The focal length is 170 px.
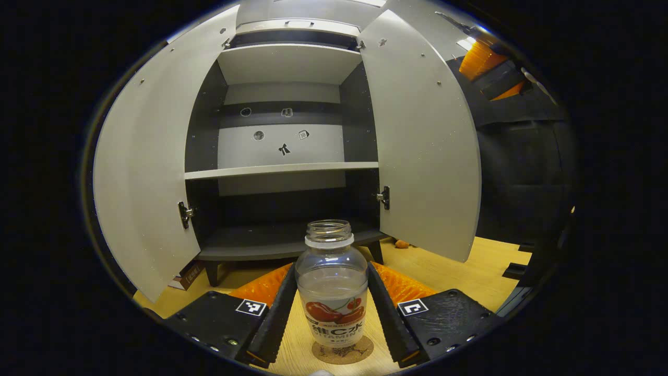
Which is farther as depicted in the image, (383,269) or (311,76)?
(311,76)

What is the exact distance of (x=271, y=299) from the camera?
0.08 metres

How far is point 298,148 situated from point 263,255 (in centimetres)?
42.7

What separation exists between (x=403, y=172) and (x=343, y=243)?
259 millimetres

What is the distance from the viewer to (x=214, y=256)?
0.26m

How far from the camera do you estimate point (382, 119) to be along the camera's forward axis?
1.183ft

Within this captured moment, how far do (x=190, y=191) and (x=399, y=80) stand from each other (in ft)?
1.75

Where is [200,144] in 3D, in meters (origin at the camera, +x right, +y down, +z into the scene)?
(-0.358, -0.141, 0.328)

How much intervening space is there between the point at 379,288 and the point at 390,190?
0.962 ft

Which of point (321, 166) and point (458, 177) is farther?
point (321, 166)

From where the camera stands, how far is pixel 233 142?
494mm

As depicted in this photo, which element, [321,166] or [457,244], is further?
[321,166]

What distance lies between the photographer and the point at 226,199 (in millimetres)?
498

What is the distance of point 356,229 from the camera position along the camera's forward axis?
435 mm

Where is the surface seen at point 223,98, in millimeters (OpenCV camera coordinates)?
(-416, -392, 437)

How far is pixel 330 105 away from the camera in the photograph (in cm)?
59.6

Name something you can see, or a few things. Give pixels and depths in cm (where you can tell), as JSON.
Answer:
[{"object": "round cork coaster", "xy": [342, 351]}, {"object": "wooden table", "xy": [453, 266], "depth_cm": 34.5}]

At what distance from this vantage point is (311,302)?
3.99 inches
